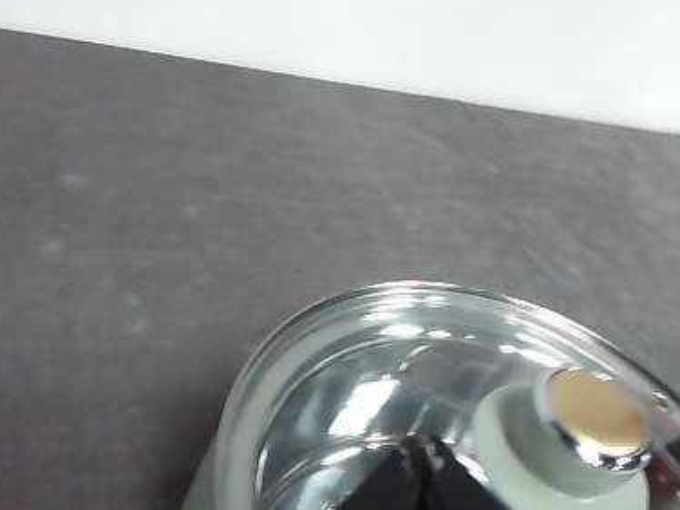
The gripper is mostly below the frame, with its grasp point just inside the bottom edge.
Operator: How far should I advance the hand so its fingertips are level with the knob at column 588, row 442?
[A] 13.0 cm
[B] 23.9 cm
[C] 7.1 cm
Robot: [A]
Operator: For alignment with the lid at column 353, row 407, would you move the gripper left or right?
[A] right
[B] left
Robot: [B]
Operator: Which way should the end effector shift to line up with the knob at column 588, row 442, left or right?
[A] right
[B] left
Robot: [A]
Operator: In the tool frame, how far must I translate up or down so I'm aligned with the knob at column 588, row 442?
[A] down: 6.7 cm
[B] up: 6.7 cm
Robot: [A]
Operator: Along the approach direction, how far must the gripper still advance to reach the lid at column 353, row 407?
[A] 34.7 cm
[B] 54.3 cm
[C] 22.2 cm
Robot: [C]
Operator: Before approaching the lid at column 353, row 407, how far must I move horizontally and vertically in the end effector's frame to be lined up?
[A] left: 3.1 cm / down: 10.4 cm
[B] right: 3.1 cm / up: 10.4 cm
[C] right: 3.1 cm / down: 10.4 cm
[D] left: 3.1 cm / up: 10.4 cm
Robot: [A]
